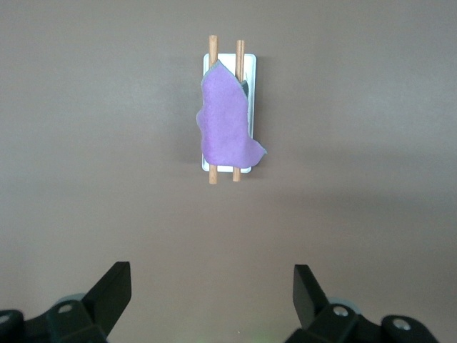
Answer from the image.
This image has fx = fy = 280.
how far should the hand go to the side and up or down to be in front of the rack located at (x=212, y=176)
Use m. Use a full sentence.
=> The end effector points straight at the rack located at (x=212, y=176) after shifting 0.022 m to the left and 0.032 m up.
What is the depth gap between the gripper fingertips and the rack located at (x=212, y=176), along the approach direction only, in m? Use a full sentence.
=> The approach-axis offset between the TCP and the rack located at (x=212, y=176) is 0.317 m.
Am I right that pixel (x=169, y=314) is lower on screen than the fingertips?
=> Yes.
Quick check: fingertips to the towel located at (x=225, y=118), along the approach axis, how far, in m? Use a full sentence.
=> Along where the gripper points, the separation between its tips and the towel located at (x=225, y=118) is 0.303 m.
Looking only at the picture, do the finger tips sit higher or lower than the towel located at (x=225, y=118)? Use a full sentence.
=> The finger tips are lower in the picture.
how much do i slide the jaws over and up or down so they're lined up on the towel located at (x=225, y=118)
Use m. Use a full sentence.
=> The alignment correction needed for the towel located at (x=225, y=118) in the tool frame is 0.001 m to the right and 0.128 m up.
